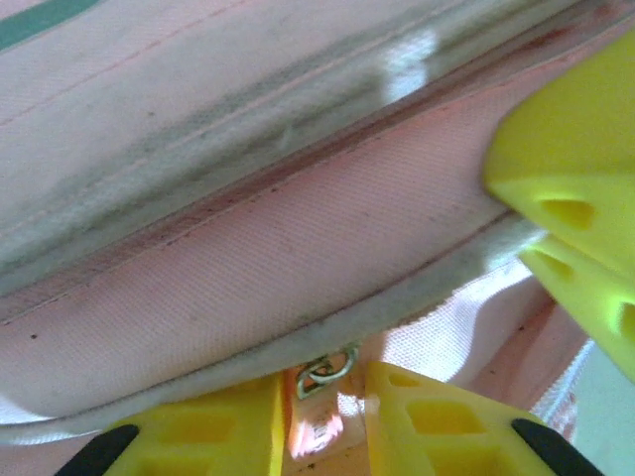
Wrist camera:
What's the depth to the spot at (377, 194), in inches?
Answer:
2.5 in.
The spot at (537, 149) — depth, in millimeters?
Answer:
50 mm.
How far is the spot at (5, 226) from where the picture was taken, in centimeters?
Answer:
7.0 cm.
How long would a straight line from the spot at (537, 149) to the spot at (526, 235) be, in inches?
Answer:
0.5 in.
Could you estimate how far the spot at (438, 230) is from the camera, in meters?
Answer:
0.061 m.
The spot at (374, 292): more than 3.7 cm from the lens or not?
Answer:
Yes.
